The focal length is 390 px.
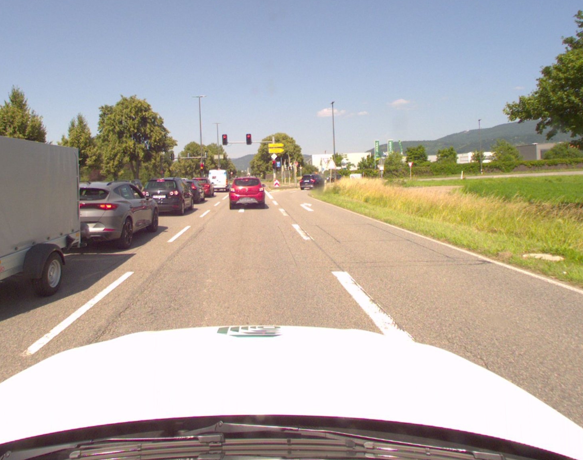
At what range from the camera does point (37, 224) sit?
4899 mm

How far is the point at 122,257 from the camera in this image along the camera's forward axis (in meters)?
7.41

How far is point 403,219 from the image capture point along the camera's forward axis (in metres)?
13.0

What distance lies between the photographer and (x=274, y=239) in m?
9.60

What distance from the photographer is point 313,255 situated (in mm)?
7646

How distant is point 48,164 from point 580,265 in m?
8.16

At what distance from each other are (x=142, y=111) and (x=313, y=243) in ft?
208

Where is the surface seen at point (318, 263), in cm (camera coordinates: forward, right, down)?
(699, 40, 55)

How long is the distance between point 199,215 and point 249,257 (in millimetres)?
8660

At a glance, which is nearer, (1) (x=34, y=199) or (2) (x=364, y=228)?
(1) (x=34, y=199)

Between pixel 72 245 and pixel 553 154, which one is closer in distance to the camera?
pixel 72 245

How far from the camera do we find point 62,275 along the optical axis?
5268mm

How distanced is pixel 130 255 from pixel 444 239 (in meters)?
6.89

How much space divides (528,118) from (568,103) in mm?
2354

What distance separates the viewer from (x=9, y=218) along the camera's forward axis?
4255 mm

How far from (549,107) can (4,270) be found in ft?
55.0

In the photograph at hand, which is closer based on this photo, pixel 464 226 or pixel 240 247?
pixel 240 247

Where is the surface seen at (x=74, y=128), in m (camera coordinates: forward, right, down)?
(43.27, -26.50, -12.09)

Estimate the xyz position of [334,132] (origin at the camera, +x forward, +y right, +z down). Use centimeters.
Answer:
(5956, 616, -1487)

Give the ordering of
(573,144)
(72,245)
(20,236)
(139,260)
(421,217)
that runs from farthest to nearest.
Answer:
1. (573,144)
2. (421,217)
3. (139,260)
4. (72,245)
5. (20,236)

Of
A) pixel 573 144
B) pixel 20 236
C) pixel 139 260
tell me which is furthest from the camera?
pixel 573 144

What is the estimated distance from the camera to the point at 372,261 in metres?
7.23

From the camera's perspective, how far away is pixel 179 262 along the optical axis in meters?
7.06
